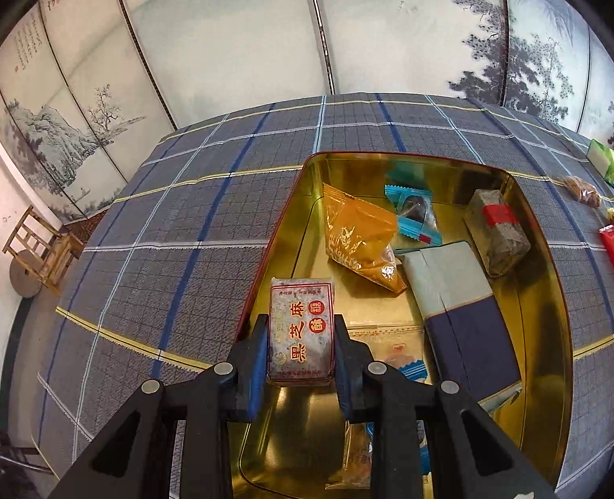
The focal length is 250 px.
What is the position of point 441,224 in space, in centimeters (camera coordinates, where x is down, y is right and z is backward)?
(-2.2, 11.5, -18.8)

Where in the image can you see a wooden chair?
[38, 247]

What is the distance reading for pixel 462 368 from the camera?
4.10 inches

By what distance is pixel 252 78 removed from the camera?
0.53 m

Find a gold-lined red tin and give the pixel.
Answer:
(559, 307)

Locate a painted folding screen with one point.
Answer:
(222, 47)

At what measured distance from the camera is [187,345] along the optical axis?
0.16 m

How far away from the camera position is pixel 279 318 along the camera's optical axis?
0.361 feet

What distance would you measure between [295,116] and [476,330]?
39.6cm

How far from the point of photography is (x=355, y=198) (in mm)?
157

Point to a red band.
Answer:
(500, 214)

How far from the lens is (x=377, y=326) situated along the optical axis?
0.14 m

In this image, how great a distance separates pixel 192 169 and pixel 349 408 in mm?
363

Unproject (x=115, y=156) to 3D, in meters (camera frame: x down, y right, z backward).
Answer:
(-0.422, -0.834, -0.781)

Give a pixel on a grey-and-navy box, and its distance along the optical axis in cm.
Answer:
[458, 302], 12.8 cm

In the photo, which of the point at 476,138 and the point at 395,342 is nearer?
the point at 395,342

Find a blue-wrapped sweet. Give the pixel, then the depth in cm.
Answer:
[413,212], 16.8 cm

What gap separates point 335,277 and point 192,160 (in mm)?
316

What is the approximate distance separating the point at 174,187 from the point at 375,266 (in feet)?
0.97

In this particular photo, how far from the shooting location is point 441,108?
0.34 meters

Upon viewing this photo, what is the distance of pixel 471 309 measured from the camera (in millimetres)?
123

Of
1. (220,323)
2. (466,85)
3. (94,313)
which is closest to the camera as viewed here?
(220,323)

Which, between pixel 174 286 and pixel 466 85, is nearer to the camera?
pixel 174 286
